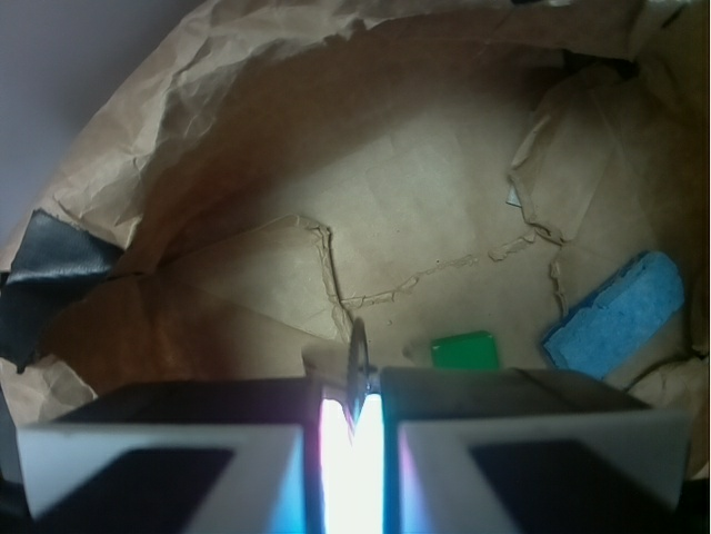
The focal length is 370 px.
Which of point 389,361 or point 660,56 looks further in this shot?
point 389,361

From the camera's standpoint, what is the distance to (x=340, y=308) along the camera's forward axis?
0.612 ft

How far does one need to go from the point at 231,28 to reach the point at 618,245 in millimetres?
185

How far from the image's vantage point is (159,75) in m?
0.09

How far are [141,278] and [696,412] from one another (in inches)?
10.38

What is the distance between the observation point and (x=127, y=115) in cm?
9.0

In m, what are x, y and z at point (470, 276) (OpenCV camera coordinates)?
(0.066, 0.002, 0.181)

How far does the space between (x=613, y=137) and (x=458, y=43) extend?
0.08m

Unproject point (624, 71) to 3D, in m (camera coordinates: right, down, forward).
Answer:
(0.122, -0.085, 0.141)

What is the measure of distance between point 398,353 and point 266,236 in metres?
0.09

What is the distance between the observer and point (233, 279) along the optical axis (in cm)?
19.1

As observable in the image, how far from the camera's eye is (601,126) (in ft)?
0.53

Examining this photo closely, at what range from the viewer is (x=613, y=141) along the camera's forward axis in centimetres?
16.0

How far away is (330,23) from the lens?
9.8 cm

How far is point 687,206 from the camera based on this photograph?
0.15 metres

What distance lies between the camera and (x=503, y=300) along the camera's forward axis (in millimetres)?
179

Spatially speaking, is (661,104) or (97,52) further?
(97,52)

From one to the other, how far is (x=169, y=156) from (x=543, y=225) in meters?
0.16

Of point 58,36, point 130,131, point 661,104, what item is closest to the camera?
point 130,131

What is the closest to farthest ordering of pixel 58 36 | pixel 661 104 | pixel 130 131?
pixel 130 131 → pixel 661 104 → pixel 58 36

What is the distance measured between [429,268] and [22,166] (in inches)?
9.46

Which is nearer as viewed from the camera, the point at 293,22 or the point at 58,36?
the point at 293,22

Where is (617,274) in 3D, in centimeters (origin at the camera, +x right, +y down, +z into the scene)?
(13.3, 0.1, 16.6)
